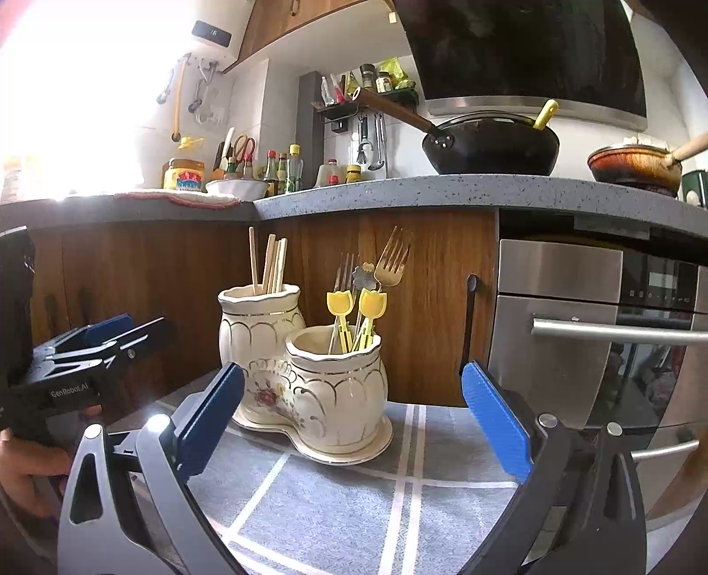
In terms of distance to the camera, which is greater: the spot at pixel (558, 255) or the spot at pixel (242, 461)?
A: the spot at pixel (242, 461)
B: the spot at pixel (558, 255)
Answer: B
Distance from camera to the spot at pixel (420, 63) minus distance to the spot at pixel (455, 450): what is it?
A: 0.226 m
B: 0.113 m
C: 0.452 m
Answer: C
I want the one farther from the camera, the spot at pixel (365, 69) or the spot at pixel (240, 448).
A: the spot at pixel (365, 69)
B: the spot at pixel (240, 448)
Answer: A
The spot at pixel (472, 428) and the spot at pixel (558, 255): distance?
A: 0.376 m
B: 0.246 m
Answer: B
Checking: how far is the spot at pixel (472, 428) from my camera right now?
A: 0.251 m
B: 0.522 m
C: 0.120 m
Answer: A
